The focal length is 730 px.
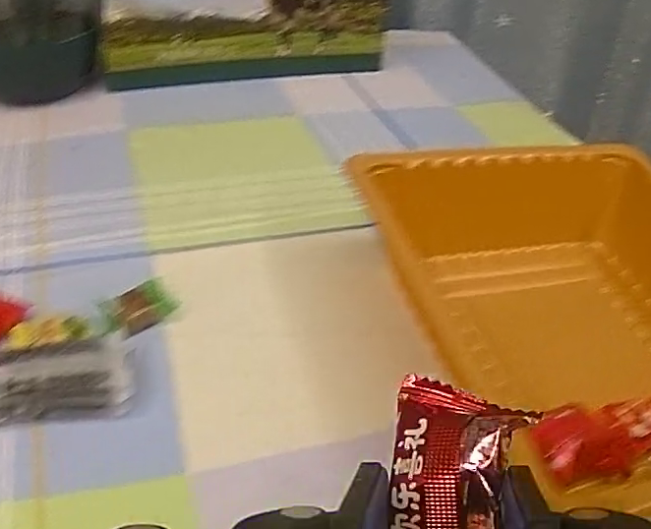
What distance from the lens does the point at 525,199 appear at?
18.68 inches

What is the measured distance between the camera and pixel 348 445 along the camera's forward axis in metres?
0.345

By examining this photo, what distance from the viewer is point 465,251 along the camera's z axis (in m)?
0.476

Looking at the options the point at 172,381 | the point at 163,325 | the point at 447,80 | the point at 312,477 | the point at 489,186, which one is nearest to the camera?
the point at 312,477

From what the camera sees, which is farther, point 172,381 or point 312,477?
point 172,381

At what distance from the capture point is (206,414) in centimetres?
35.8

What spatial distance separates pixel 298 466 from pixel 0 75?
1.583ft

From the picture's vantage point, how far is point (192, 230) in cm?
48.4

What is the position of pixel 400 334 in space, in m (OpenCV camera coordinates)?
(0.042, 0.040, 0.414)

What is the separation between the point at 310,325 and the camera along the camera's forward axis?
0.417m

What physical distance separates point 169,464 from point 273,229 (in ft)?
0.659

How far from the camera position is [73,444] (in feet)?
1.098

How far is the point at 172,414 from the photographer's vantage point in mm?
356

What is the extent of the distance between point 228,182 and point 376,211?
17.6 cm

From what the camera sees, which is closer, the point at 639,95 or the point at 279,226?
the point at 279,226

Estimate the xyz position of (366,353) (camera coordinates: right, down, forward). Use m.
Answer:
(0.022, 0.048, 0.400)

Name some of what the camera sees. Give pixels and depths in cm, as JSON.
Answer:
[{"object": "red candy packet", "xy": [443, 498], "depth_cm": 14.3}]

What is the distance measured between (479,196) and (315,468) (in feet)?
0.712
